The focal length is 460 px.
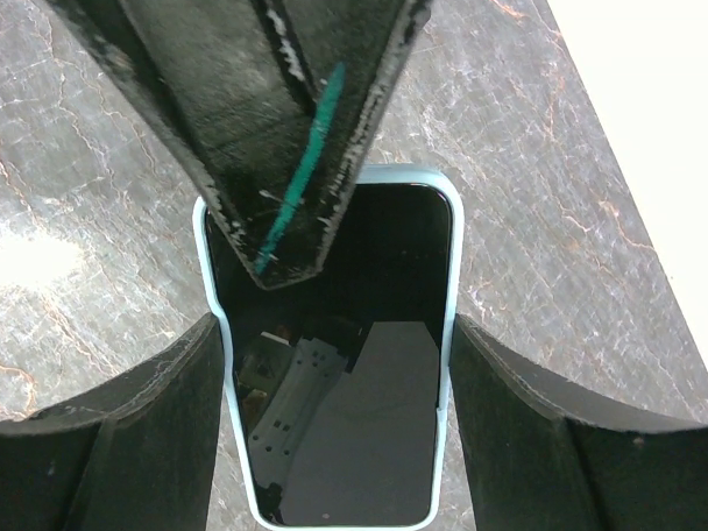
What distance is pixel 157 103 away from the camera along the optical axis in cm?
6.9

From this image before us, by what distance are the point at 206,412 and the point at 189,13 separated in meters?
0.092

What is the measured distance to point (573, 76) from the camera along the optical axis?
1.926 feet

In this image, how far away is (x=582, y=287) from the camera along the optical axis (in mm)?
525

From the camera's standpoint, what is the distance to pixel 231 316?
0.453ft

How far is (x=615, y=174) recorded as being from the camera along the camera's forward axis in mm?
587

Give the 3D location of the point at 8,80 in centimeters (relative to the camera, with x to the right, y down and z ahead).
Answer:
(-25.2, -13.5, 32.5)

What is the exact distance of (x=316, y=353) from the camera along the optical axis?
0.478ft

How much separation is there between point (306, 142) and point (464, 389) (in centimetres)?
8.8

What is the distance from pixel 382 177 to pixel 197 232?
53 millimetres

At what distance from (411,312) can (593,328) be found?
46.3 centimetres

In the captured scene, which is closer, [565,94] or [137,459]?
[137,459]

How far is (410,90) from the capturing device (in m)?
0.474

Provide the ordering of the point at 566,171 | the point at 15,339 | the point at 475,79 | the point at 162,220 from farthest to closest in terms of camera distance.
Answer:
the point at 566,171 → the point at 475,79 → the point at 162,220 → the point at 15,339

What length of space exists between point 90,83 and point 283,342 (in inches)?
12.62

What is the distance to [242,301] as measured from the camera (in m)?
0.136

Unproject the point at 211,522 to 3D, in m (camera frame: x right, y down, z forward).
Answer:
(-0.104, 0.187, 0.328)

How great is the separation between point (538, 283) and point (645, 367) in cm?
18.6

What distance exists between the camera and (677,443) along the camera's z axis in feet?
0.153

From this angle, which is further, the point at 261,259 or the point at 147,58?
the point at 261,259

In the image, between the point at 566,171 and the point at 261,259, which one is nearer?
the point at 261,259

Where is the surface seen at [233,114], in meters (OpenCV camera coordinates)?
(-0.019, -0.024, 0.073)

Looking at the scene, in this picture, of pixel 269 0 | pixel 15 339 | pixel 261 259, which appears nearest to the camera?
pixel 269 0
